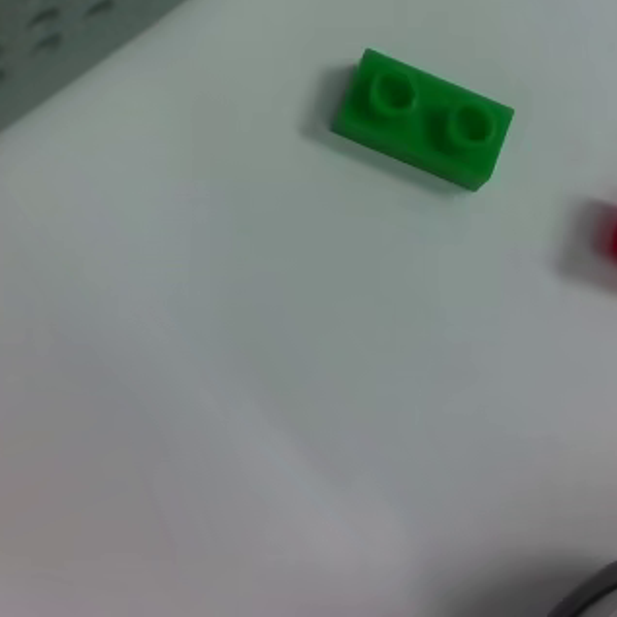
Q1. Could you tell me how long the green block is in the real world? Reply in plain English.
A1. At full length, the green block measures close to 0.031 m.

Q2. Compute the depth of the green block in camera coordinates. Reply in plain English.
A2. The green block appears at a camera distance of 0.225 m.

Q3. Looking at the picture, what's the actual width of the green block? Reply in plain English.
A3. The breadth of the green block is about 0.018 m.

